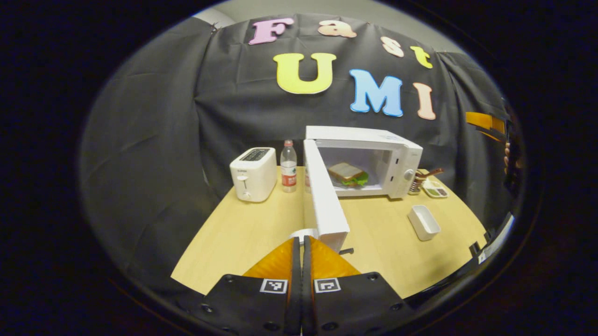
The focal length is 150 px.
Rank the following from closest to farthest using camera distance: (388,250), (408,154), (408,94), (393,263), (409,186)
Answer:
(393,263)
(388,250)
(408,154)
(409,186)
(408,94)

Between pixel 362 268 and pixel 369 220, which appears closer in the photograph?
pixel 362 268

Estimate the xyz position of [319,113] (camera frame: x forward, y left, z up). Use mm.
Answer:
(738, -104, 352)

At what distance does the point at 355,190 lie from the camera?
0.57m

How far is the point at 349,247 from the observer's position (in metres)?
0.35

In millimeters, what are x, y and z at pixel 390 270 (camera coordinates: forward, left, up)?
(248, -236, -295)

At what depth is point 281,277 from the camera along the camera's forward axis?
0.07 meters

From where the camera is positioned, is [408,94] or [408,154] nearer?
[408,154]

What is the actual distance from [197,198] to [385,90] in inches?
52.48

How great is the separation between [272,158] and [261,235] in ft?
1.12

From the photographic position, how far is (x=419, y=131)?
0.71m

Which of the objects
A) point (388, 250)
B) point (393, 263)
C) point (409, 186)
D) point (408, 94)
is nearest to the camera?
point (393, 263)

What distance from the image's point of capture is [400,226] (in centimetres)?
39.4

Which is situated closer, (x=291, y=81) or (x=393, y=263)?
(x=393, y=263)

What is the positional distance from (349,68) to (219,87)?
745 millimetres

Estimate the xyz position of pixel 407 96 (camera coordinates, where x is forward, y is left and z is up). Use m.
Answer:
(0.637, -0.669, 0.527)

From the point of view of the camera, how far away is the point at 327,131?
55.9 centimetres

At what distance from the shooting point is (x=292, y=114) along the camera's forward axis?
730 millimetres

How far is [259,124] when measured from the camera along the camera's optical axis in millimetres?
746

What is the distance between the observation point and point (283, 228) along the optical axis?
431mm

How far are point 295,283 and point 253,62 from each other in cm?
95.6

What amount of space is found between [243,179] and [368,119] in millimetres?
742

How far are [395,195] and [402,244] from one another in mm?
254
